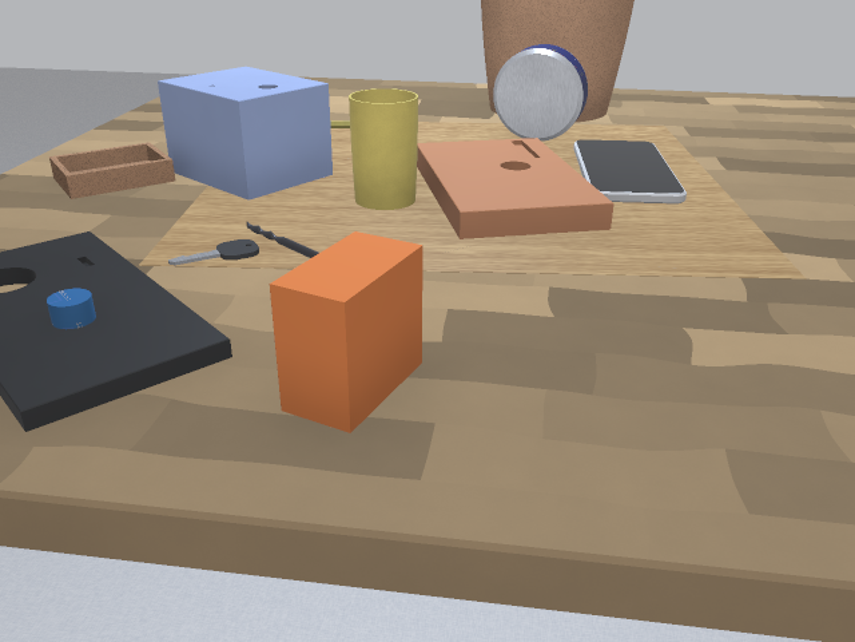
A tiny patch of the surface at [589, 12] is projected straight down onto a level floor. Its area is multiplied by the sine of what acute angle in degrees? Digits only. 5
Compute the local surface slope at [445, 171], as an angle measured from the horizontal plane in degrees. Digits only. 1
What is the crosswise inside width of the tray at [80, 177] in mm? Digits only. 52
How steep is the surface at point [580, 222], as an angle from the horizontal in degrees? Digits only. 90
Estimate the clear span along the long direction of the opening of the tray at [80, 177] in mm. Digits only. 72
